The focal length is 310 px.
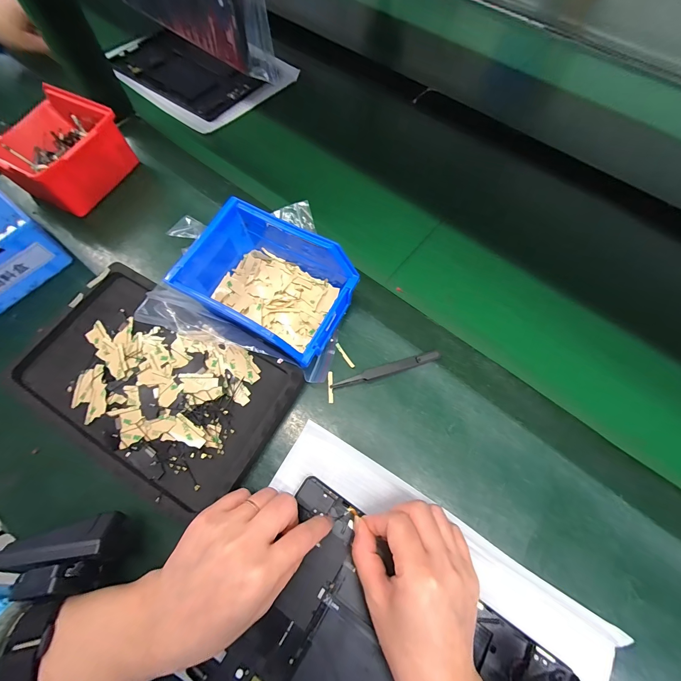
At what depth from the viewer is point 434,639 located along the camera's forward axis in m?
0.192

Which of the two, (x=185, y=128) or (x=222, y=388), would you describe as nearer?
(x=222, y=388)

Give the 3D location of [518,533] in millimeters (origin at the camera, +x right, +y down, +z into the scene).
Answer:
(151, 164, 268)

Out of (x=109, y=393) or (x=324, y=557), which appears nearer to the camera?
(x=324, y=557)

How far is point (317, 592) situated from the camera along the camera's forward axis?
24.6 cm

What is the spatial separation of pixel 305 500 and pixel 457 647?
13.7 cm

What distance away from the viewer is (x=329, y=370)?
0.312 metres

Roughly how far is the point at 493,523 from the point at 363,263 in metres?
0.294

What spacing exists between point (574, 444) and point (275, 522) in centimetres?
27.4

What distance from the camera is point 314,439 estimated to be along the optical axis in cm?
29.0

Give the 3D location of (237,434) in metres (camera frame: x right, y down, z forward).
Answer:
(-0.092, 0.084, 0.282)

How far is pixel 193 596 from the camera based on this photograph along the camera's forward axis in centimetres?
19.2

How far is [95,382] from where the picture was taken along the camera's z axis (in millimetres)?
304

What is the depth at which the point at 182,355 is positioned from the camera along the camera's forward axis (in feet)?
0.999

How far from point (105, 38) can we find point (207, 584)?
0.819 m

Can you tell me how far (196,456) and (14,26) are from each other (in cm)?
78.7

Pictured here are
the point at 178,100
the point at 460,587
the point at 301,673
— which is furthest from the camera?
the point at 178,100

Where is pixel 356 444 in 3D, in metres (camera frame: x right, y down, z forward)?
(0.015, 0.096, 0.290)

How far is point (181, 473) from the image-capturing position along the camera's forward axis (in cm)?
27.3

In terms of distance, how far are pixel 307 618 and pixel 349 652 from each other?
0.128ft

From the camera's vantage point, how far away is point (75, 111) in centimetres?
42.4

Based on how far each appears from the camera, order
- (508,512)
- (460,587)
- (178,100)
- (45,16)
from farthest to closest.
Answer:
(178,100) > (45,16) > (508,512) > (460,587)

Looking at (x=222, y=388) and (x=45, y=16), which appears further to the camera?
(x=45, y=16)
